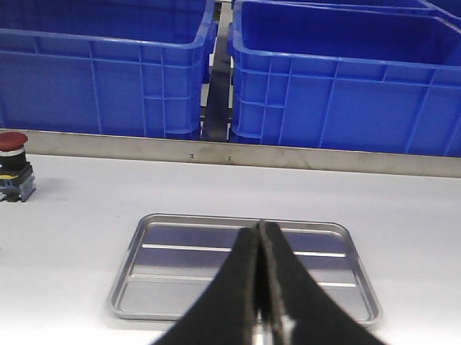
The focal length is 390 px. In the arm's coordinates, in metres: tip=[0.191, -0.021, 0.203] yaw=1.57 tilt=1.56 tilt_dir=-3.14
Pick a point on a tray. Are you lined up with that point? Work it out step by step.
Tray: at (174, 259)
Going straight down, the gripper lands: below the image
Offset right in the image ≈ -0.068 m
Offset up in the image ≈ 0.232 m
Image right, in the arm's axes = (cos(yaw), sin(yaw)) = (cos(1.57), sin(1.57)) = (0.001, 1.000)
Image up, in the arm's axes = (-sin(yaw), cos(yaw)) = (-1.000, 0.001)
Move = offset right × image right + offset up × image up = -0.068 × (0.001, 1.000) + 0.232 × (-1.000, 0.001) = (-0.232, -0.068) m
Target = tip + move = (0.191, -0.021) + (-0.232, -0.068) = (-0.041, -0.089) m
Distance to move = √((-0.232)² + (-0.068)²) = 0.242 m
Lined up (within 0.02 m)? 0.242 ≥ 0.02, so no
